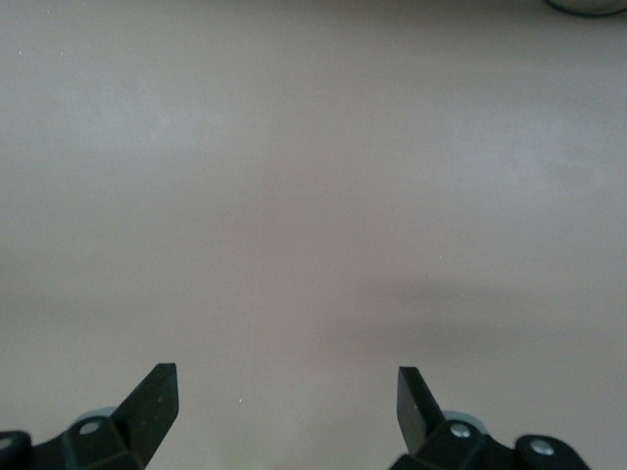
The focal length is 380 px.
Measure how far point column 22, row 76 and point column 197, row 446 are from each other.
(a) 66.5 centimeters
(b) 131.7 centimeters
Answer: (a) 66.5 centimeters
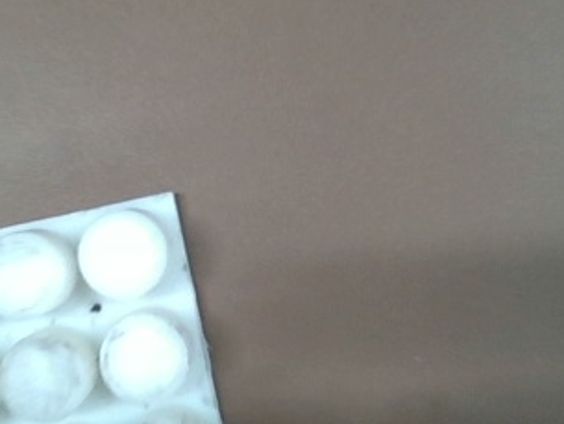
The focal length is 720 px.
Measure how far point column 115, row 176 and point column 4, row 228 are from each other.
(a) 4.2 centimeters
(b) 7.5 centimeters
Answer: (a) 4.2 centimeters
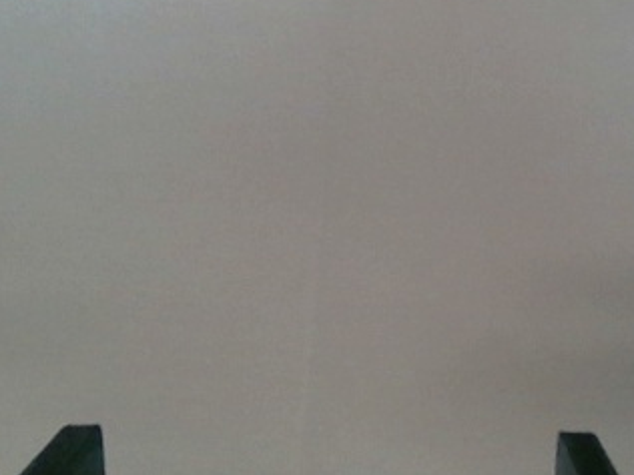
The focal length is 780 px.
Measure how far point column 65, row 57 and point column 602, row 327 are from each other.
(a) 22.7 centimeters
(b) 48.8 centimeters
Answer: (b) 48.8 centimeters
